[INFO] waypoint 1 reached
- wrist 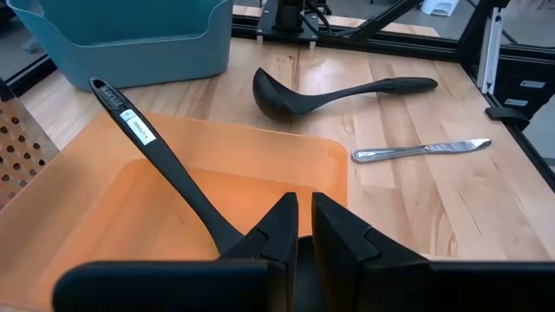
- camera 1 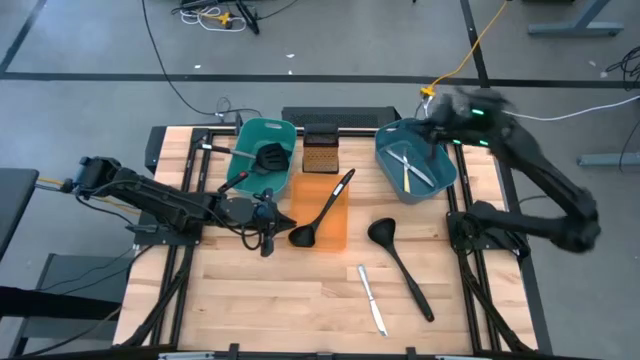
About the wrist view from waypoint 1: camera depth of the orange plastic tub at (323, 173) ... 33.1 centimetres
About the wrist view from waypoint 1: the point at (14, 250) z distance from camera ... 24.0 centimetres
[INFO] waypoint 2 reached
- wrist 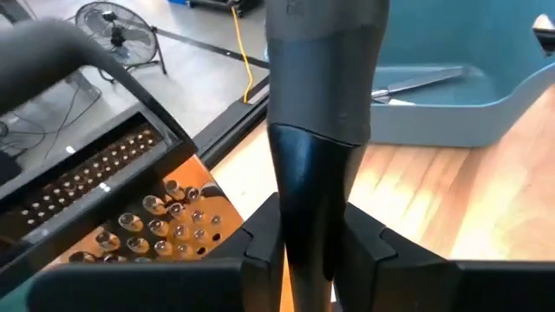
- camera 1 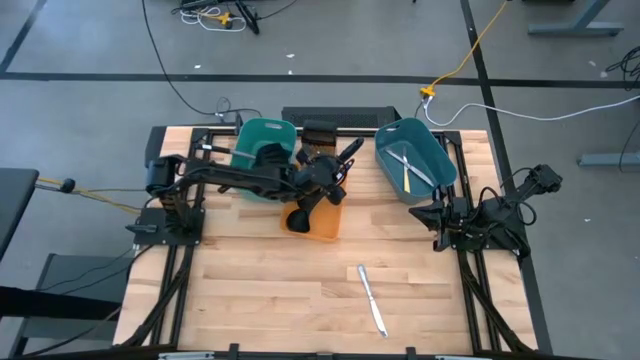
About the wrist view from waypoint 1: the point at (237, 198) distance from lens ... 30.4 centimetres
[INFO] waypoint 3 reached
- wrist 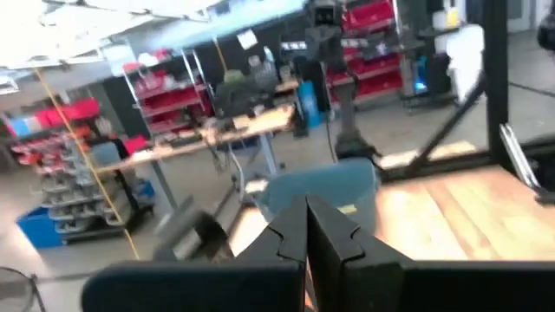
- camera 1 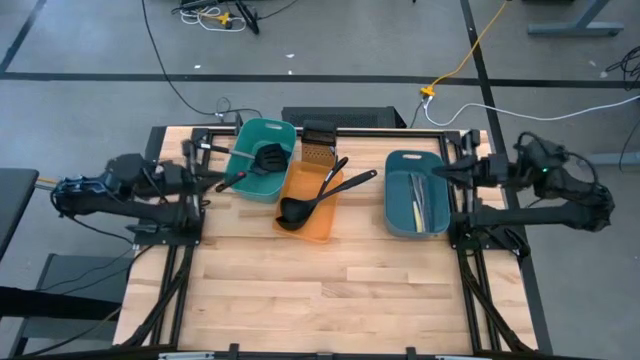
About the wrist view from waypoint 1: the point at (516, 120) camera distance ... 44.1 centimetres
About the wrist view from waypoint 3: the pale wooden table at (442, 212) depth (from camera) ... 62.4 centimetres
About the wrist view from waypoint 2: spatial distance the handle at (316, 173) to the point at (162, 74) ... 253.7 centimetres
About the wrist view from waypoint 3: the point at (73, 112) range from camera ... 246.2 centimetres
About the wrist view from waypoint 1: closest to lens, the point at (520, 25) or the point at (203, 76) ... the point at (203, 76)
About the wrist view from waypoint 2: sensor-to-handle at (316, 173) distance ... 7.2 centimetres
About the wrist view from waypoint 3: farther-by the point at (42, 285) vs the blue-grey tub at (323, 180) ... 164.0 centimetres
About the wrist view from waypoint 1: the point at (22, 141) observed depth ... 25.3 centimetres
